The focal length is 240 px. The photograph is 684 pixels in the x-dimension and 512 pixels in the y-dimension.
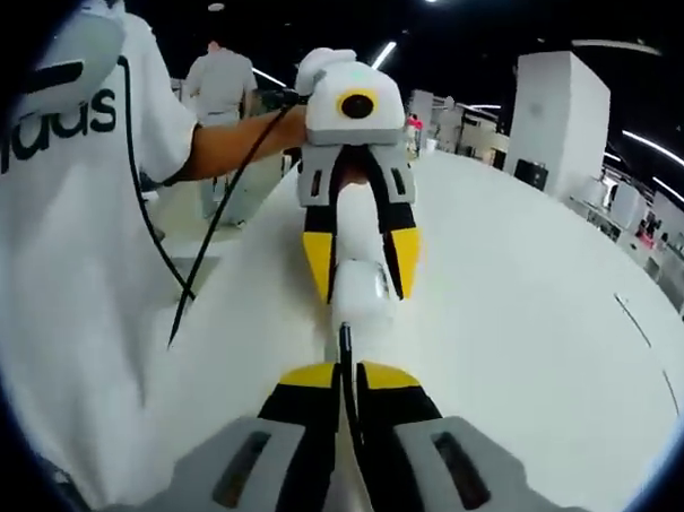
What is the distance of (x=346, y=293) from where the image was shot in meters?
0.153

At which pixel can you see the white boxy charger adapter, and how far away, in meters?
(360,292), 0.152 meters

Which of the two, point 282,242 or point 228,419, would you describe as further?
point 282,242

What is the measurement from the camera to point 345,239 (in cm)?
27.2

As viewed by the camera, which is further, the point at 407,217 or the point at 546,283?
the point at 546,283

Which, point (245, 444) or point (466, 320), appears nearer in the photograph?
point (245, 444)

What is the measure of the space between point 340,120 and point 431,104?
6698 mm

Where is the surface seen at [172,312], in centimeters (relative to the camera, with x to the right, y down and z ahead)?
(-23.1, 7.5, 25.7)

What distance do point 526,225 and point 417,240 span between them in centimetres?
41.1

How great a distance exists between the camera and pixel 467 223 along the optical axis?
355 millimetres

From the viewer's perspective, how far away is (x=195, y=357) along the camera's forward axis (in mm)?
125

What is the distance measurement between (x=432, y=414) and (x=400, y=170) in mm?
165

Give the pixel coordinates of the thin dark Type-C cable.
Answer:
(344, 352)

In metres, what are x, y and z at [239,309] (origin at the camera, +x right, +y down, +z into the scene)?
(-0.079, 0.040, 0.168)

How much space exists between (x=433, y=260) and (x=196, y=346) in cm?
23.7

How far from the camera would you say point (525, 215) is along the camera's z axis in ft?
1.496

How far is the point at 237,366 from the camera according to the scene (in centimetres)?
12.6

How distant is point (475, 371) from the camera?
12.9 centimetres

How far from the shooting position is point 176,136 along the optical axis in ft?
0.791
